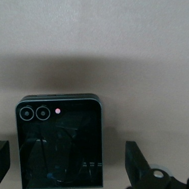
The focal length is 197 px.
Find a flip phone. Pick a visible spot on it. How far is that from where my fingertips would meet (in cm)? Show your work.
Where the fingertips would meet: pixel (67, 145), depth ≈ 16.4 cm
Flip phone: pixel (59, 146), depth ≈ 15.8 cm
Ahead = object depth - fingertip depth = 15.8 - 16.4 = -0.6 cm
Right of the fingertips ≈ -0.6 cm
Down from the fingertips ≈ -0.2 cm
Distance = √(ahead² + right² + down²) = √((-0.6)² + (-0.6)² + (-0.2)²) = 0.9 cm
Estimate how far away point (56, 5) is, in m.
0.159
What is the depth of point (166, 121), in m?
0.178
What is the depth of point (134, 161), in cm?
12.3
